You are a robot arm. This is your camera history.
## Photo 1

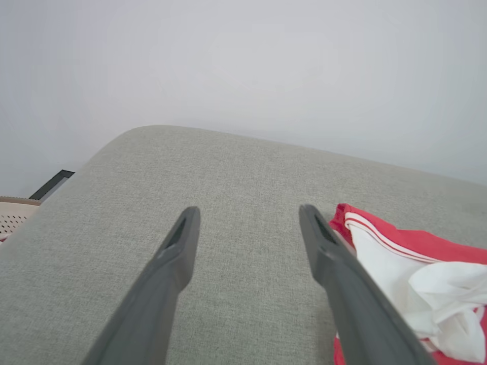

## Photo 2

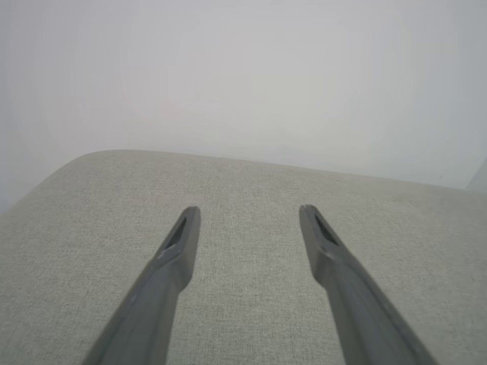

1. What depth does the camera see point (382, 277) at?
265mm
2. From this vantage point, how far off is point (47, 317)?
199mm
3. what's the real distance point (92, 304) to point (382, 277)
284mm
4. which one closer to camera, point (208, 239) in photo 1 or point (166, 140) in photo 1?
point (208, 239) in photo 1
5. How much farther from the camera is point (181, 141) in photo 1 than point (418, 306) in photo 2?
163mm
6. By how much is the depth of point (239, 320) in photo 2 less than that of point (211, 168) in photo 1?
136mm
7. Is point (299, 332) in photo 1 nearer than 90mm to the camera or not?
no
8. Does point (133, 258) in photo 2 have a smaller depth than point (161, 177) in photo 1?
yes
